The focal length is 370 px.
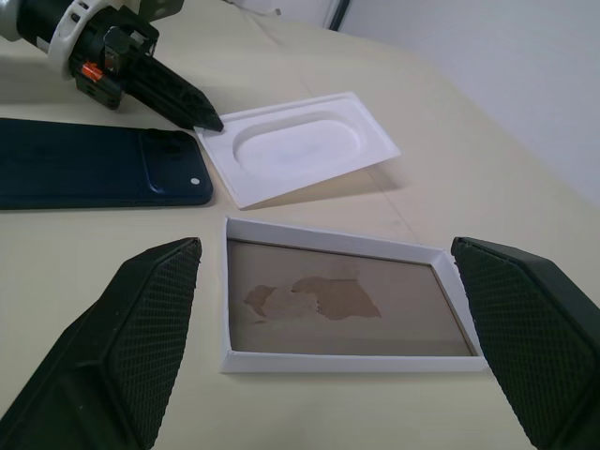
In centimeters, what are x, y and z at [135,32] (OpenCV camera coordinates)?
(-11.0, -13.3, 25.2)

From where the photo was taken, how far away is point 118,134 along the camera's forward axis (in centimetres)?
26.7

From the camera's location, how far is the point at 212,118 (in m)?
0.301

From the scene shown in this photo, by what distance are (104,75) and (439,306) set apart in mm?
282

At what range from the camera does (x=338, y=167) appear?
0.327 m

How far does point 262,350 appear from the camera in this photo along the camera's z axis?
0.633ft

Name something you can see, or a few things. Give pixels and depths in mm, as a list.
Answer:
- tray (295, 149): 336 mm

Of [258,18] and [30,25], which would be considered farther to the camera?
[258,18]

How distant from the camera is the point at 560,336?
0.204 feet

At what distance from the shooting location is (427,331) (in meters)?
0.239

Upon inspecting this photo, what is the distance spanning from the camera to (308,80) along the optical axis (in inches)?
19.23

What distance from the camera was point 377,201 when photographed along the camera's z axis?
33.1 centimetres

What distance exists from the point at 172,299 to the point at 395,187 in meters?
0.308

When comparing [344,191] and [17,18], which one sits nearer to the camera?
[17,18]

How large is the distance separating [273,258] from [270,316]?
1.77 inches

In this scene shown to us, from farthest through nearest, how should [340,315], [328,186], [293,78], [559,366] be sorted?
[293,78] > [328,186] > [340,315] > [559,366]

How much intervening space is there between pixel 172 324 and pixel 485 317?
0.232 ft

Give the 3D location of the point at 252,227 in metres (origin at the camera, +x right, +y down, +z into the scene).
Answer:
(-0.028, 0.002, 0.241)
